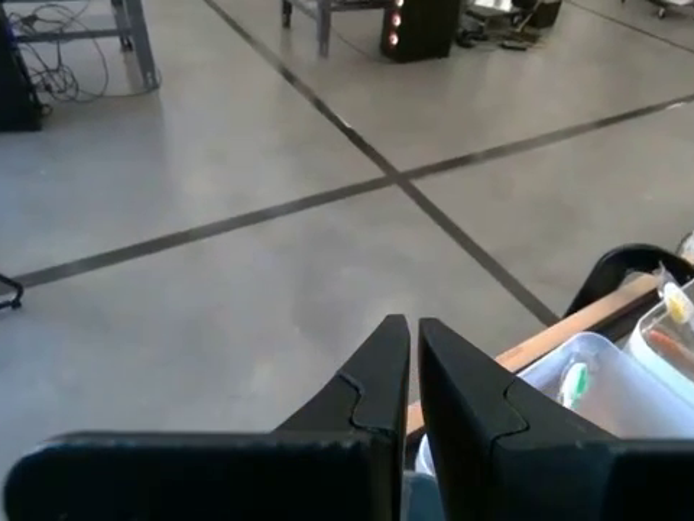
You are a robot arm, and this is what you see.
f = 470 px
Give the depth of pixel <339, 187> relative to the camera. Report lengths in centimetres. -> 209.6 centimetres
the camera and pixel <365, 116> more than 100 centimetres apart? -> Yes
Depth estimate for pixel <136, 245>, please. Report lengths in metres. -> 1.722 metres
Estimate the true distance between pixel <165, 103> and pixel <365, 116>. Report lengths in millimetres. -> 1069 millimetres
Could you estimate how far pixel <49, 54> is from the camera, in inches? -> 103.4 inches
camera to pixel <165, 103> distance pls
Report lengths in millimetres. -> 2543 millimetres
